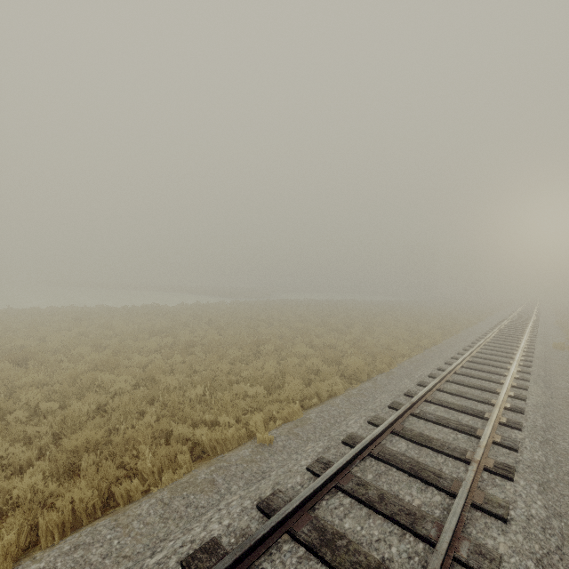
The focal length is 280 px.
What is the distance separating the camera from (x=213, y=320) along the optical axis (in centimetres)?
2059

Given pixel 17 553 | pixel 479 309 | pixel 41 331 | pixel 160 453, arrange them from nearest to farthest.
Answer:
pixel 17 553, pixel 160 453, pixel 41 331, pixel 479 309

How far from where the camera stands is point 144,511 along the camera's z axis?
12.7 ft

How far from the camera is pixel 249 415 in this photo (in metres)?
7.11

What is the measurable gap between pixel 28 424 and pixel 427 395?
32.2ft

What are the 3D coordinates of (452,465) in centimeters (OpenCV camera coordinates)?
(288, 311, 489)

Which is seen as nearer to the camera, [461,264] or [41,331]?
[41,331]

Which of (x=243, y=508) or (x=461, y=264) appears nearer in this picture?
(x=243, y=508)

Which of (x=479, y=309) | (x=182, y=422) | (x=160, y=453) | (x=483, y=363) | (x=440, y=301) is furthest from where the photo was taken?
(x=440, y=301)

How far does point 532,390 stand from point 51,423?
1298 cm

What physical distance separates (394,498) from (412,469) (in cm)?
83

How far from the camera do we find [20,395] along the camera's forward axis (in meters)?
7.14

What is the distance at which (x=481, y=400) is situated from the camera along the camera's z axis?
7.55 meters

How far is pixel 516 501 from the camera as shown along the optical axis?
4129 mm

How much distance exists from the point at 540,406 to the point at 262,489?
7.88m

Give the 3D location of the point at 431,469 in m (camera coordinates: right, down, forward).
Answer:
(2.42, 3.04, 4.67)

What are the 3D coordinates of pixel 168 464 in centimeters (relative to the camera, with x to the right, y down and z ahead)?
(-208, 323, 511)

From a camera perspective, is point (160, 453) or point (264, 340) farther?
point (264, 340)

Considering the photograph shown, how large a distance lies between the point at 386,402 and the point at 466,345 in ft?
32.0

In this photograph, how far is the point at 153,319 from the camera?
65.1 ft

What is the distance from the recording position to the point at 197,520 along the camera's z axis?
3711mm

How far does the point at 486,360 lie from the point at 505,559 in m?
10.3
